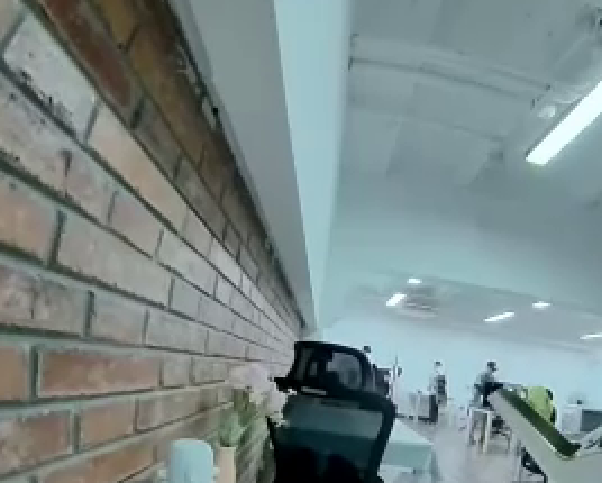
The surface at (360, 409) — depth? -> 0.946 meters
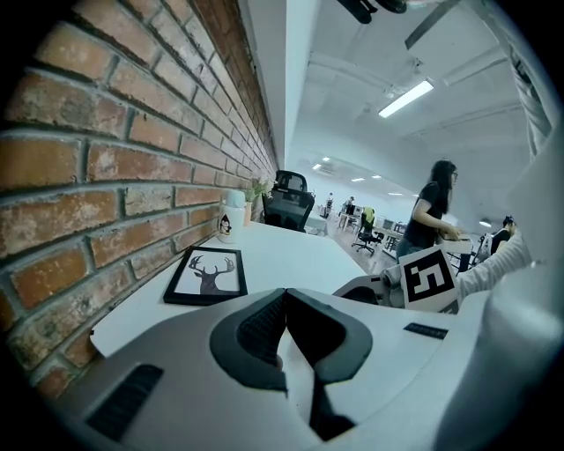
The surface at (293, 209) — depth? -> 1.131 meters
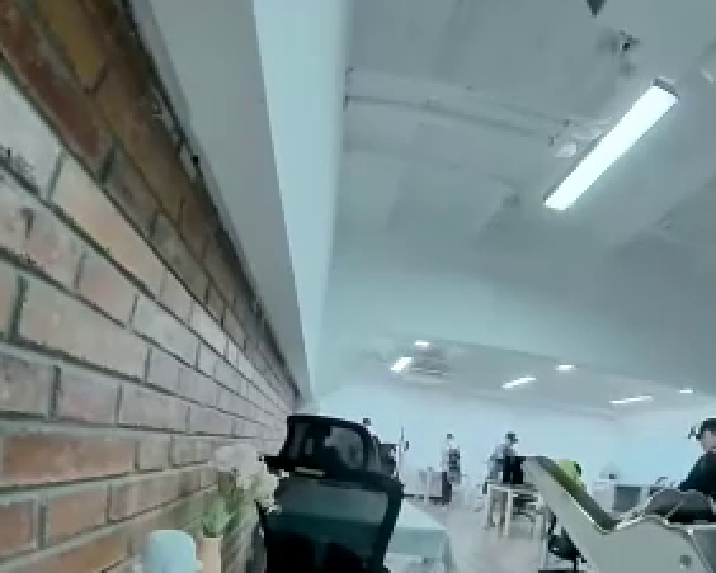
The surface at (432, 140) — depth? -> 2.547 meters
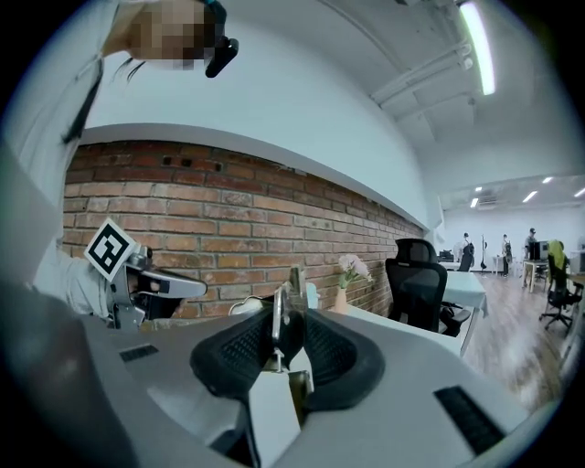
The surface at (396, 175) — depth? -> 0.963 meters
